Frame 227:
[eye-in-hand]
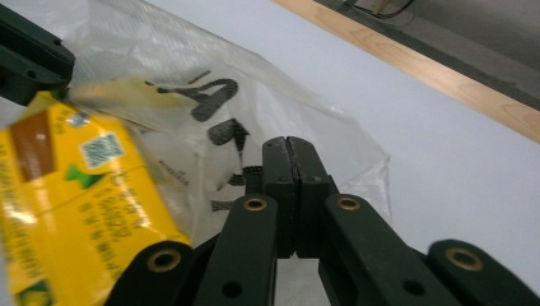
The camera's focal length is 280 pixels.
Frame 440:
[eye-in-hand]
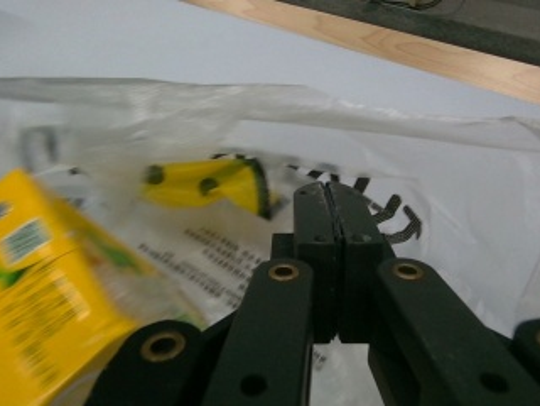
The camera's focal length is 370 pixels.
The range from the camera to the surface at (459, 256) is eighteen centimetres.
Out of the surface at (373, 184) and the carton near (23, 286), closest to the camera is the carton near (23, 286).
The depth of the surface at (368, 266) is eight centimetres.
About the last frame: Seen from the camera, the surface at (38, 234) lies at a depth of ten centimetres.
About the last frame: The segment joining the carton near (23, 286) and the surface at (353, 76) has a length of twenty-three centimetres.
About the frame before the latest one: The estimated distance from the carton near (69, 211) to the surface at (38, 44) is nine centimetres.
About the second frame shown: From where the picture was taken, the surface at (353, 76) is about twenty-six centimetres away.
